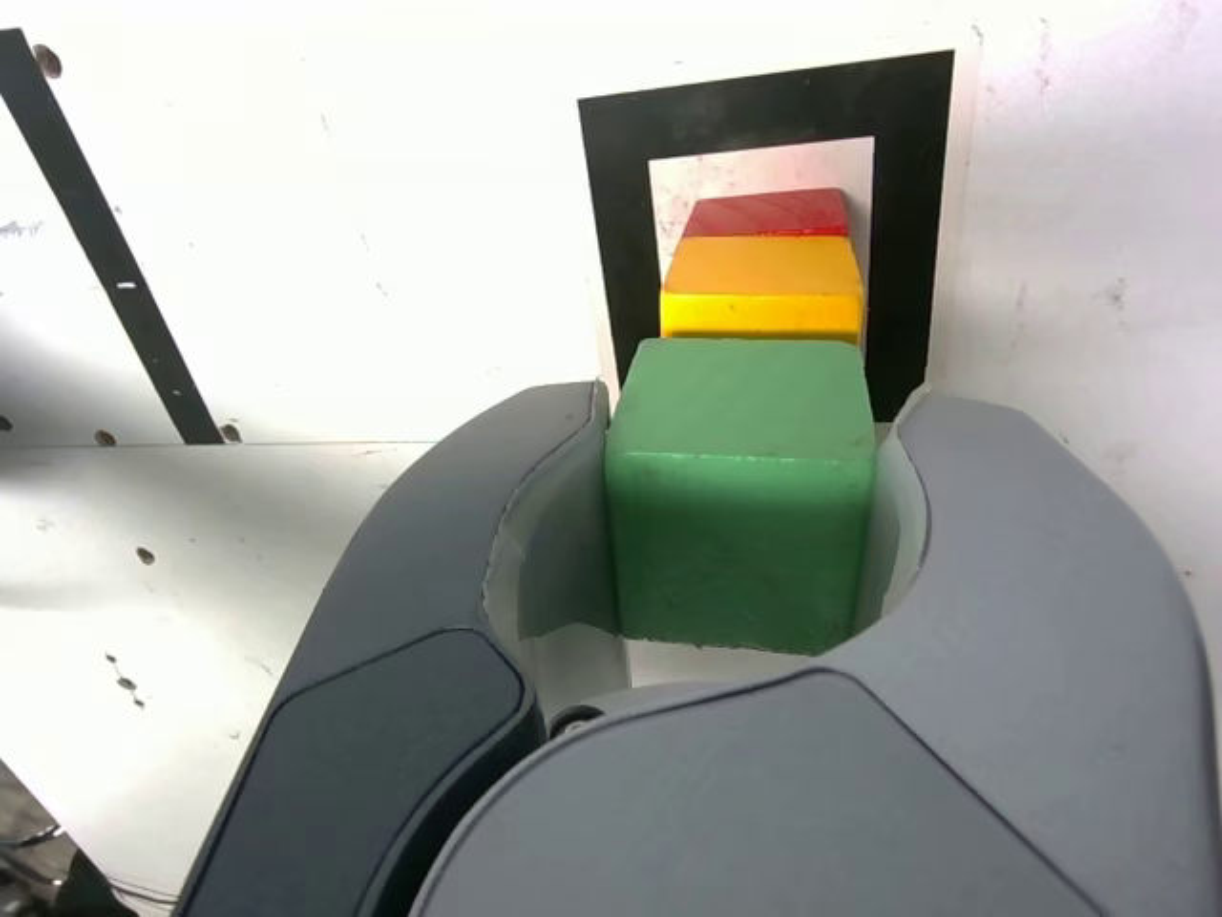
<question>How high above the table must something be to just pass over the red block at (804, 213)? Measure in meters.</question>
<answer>0.038</answer>
